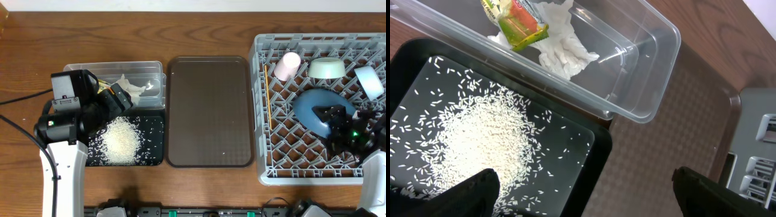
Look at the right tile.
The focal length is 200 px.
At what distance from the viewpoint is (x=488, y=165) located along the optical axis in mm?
261

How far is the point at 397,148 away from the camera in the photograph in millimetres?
223

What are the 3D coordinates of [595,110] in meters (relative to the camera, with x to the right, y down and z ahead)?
(0.018, 0.003, 0.320)

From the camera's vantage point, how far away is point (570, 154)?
306 mm

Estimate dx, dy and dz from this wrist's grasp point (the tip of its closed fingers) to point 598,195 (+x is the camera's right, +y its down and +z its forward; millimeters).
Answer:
(25, 112, 234)

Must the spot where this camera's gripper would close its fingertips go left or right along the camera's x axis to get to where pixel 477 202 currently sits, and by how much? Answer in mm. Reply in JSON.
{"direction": "left", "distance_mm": 43}

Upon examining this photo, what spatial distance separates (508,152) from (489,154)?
0.077 feet

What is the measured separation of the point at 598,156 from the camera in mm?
325

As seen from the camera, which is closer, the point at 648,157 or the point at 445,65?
the point at 445,65

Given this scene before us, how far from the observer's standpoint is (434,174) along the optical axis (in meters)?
0.237

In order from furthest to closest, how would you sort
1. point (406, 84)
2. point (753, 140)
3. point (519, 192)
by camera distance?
point (753, 140)
point (519, 192)
point (406, 84)

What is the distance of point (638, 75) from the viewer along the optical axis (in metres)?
0.308

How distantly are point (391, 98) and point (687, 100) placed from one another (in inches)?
18.37

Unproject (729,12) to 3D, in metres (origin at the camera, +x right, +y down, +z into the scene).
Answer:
(0.339, -0.225, 0.451)

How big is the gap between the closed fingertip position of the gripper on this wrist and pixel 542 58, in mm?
200

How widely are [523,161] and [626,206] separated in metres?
0.205

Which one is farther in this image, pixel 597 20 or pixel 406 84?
pixel 597 20

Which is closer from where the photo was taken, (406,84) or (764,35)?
(406,84)

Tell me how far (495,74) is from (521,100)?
0.156ft

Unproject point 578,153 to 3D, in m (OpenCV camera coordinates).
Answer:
(-0.009, 0.071, 0.312)

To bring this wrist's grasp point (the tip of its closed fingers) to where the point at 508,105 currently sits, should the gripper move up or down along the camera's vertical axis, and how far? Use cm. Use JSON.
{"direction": "up", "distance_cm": 3.9}

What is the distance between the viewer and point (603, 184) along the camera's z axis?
0.331 metres

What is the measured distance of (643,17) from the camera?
0.851ft

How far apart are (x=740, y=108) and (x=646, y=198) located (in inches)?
12.92

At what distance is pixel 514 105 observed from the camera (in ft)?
0.888

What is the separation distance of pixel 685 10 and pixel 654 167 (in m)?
0.323

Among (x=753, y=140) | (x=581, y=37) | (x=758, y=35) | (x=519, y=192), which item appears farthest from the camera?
(x=758, y=35)
